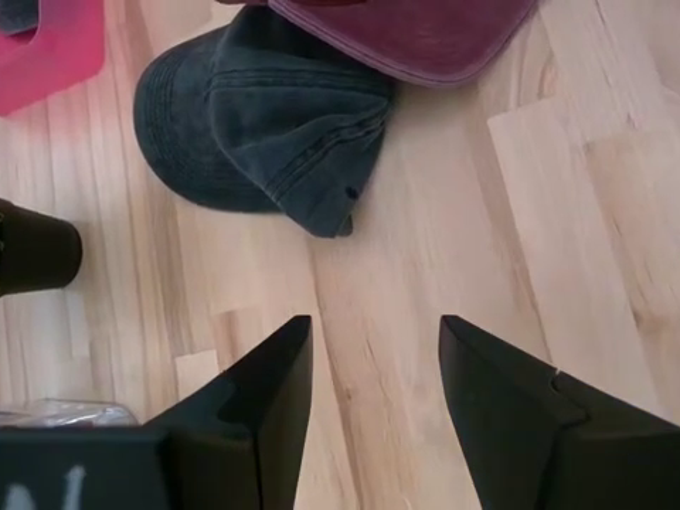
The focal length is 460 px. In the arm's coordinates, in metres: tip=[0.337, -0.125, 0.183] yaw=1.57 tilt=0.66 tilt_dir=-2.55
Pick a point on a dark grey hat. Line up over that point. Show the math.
Dark grey hat: pixel (262, 108)
Going straight down, the gripper lands at: (475, 342)
Offset right in the picture: about -0.114 m
Offset up in the picture: about 0.146 m
Picture right, in the arm's axes = (cos(yaw), sin(yaw)) = (cos(1.57), sin(1.57)) = (0.001, 1.000)
Picture up, in the arm's axes = (-sin(yaw), cos(yaw)) = (-1.000, 0.001)
Move = offset right * picture right + offset up * picture up = -0.114 * (0.001, 1.000) + 0.146 * (-1.000, 0.001) = (-0.146, -0.114) m
Target = tip + move = (0.337, -0.125) + (-0.146, -0.114) = (0.191, -0.239) m
Length of the move = sqrt((-0.146)^2 + (-0.114)^2) = 0.185 m
Lined up already (within 0.02 m)? 0.185 >= 0.02, so no
